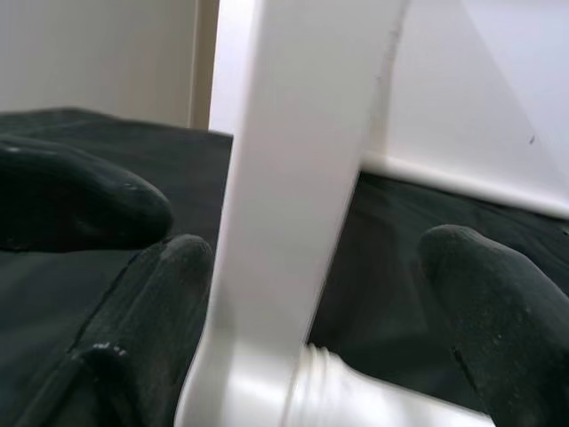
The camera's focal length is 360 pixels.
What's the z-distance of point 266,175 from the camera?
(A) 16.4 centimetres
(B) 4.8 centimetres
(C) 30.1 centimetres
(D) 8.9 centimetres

(D)

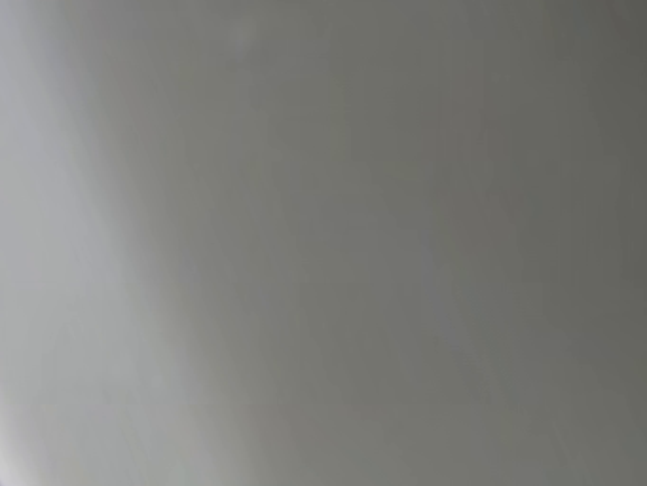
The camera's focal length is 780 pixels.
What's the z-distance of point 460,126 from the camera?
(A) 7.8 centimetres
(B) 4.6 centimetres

(A)

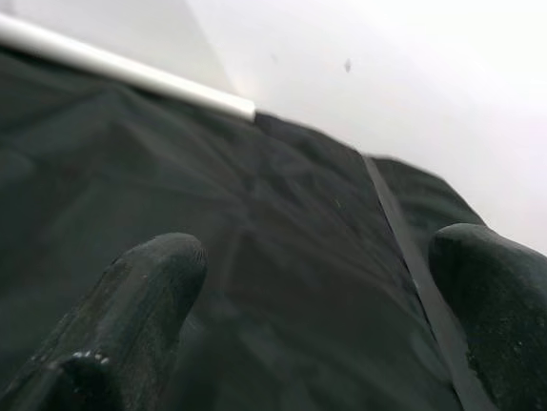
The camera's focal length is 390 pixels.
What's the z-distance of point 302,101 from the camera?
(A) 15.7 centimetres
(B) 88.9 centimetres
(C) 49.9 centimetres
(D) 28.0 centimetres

(C)

